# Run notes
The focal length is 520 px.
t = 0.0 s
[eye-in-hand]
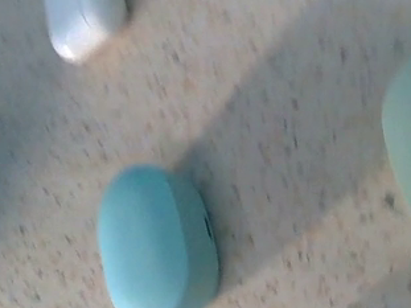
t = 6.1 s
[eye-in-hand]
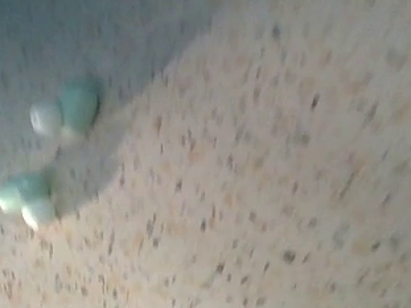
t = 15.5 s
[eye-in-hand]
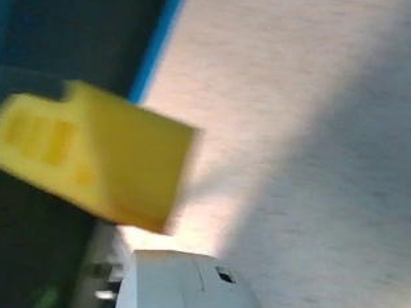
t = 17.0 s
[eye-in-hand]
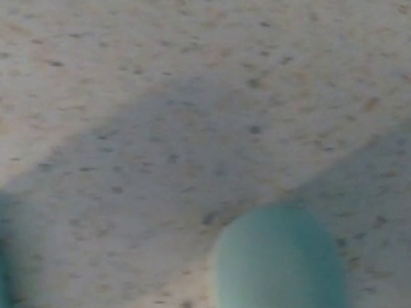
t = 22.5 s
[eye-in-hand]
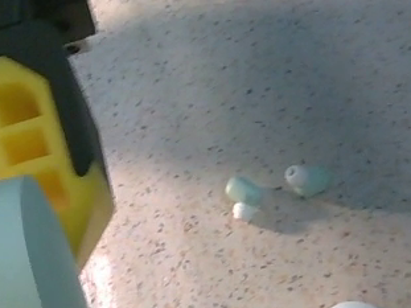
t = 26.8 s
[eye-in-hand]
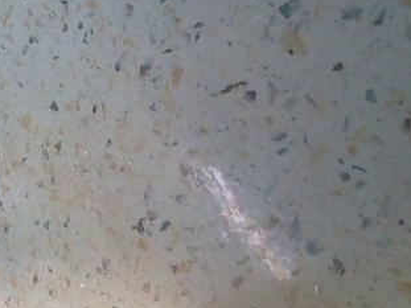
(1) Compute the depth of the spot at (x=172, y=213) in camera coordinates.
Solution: Roughly 10.3 cm.
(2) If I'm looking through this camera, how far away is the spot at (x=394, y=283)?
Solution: Roughly 7.8 cm.
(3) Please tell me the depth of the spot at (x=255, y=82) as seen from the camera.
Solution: Roughly 9.2 cm.
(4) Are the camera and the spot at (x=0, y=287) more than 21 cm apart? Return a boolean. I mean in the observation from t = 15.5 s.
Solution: False
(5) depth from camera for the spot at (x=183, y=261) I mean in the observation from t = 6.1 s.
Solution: Roughly 17.1 cm.
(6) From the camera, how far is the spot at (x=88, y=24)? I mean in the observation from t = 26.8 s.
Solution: Roughly 11.5 cm.
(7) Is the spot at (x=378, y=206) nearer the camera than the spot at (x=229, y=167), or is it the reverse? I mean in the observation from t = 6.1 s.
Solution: The spot at (x=378, y=206).
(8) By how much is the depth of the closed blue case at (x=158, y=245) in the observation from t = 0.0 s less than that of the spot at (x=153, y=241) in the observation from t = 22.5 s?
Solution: 13.5 cm.
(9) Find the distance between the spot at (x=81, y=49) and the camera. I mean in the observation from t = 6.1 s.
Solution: Roughly 21.5 cm.
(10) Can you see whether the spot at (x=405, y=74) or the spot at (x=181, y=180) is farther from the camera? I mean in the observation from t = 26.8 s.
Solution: The spot at (x=181, y=180).
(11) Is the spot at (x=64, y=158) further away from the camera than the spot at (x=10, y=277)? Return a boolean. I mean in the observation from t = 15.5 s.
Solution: False
